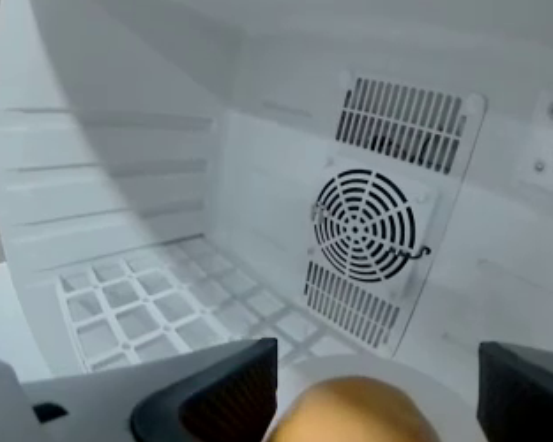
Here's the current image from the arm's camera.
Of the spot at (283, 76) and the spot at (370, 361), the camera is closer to the spot at (370, 361).
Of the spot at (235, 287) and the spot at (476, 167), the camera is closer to the spot at (476, 167).
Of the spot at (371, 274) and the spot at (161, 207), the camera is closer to the spot at (371, 274).
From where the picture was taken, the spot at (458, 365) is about 14.4 centimeters away.
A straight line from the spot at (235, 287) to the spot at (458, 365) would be 19.1 centimeters long.
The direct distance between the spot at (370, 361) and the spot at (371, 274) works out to 6.4 centimeters.
